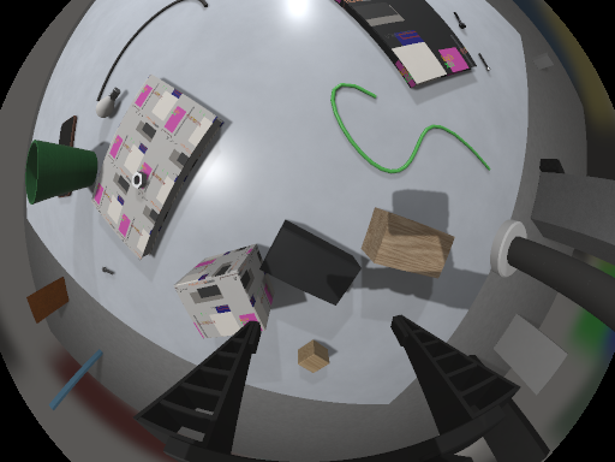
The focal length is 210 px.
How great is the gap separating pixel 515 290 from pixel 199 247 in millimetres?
2642

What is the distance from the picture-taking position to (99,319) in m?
1.265

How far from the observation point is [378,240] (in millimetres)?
170

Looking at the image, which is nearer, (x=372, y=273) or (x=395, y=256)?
(x=395, y=256)

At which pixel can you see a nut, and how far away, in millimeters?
(136, 179), 162 millimeters

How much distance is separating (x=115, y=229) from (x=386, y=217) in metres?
0.306

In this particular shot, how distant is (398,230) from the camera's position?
0.531ft

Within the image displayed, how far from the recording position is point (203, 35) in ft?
0.476

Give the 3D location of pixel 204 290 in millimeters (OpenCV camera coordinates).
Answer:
(-80, 46, 142)

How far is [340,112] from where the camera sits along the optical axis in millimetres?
177

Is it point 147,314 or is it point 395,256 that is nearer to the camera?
point 395,256

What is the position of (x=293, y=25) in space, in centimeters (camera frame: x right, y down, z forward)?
(-1.6, -23.2, 14.9)

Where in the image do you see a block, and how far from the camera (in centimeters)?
[310,264], 17.2 centimeters

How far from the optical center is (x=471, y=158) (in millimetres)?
187

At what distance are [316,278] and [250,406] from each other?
2248 mm

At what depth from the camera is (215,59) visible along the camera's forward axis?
0.156 meters

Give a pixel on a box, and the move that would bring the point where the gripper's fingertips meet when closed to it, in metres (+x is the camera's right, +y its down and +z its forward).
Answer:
[227,292], offset (-0.070, 0.001, 0.052)

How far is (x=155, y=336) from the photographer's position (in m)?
0.235

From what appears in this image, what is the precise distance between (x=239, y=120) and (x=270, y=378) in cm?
34.1

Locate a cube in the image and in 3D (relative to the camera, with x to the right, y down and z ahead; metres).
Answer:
(312, 356), at (0.006, 0.146, 0.208)

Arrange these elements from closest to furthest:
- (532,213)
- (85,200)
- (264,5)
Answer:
(264,5) → (85,200) → (532,213)

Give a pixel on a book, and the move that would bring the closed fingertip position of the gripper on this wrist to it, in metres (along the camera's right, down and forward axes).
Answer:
(156, 152), offset (-0.165, -0.127, 0.070)
